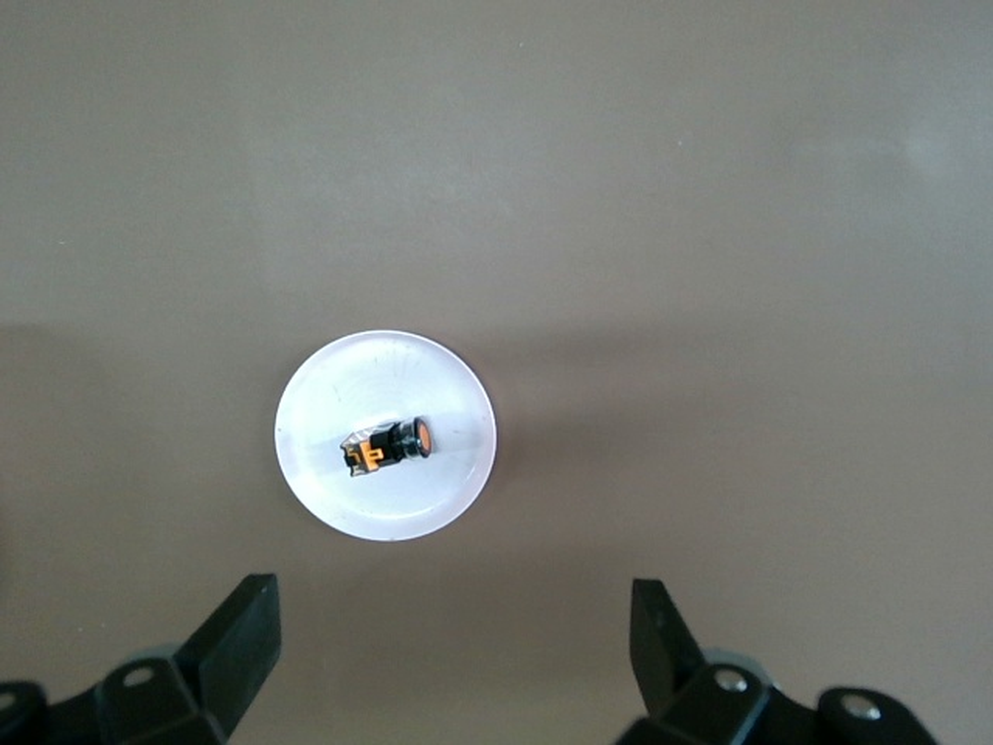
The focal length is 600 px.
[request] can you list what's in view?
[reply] white round dish, small black and orange part, black gripper fingers, brownish-grey surface
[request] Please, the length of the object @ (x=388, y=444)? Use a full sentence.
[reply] The span of the object @ (x=388, y=444) along its longest direction is 7.2 centimeters.
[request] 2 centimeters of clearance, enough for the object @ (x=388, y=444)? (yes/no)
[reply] no
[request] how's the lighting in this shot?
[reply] it's a bit dim and uneven, with soft shadows and a faint glare on the surface.
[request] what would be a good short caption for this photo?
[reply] small black and orange part on a white dish
